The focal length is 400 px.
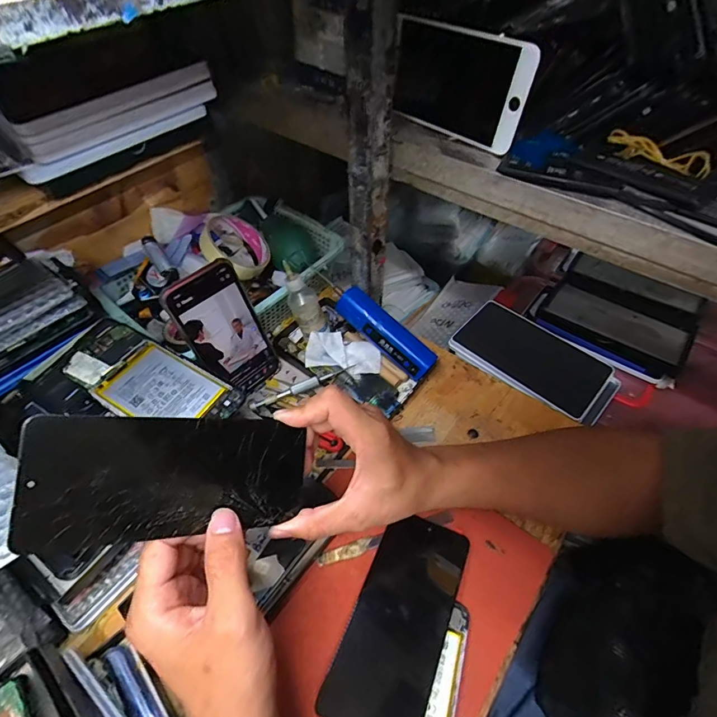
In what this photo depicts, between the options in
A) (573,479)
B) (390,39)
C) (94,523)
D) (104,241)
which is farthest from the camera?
(104,241)

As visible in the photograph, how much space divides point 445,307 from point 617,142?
13.59 inches

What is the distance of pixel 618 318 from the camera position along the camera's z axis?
0.533 metres

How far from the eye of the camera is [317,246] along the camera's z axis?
551 millimetres

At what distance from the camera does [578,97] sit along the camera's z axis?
1.025 ft

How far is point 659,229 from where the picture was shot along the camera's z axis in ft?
0.906

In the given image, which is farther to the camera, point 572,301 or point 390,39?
point 572,301

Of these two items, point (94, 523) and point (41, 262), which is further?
point (41, 262)

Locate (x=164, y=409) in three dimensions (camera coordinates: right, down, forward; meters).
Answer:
(-0.170, 0.045, 0.351)

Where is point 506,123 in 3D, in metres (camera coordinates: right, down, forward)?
(0.118, -0.186, 0.318)

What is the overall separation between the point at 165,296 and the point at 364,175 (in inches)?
8.39

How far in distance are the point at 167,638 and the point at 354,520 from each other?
128 mm

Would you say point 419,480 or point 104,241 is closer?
point 419,480

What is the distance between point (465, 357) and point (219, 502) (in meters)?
0.355

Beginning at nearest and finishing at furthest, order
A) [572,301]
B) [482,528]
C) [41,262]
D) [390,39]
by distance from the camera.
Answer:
[390,39]
[482,528]
[41,262]
[572,301]

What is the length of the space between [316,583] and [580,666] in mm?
241

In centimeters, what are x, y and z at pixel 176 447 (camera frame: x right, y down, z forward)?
(-11.4, 5.6, 25.1)

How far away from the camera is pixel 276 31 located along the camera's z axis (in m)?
0.398

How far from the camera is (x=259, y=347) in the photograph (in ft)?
1.481

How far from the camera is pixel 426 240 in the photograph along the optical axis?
0.755 metres

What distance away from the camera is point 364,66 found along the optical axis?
0.983 ft

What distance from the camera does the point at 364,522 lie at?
0.290 metres

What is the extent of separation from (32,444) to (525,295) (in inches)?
23.42
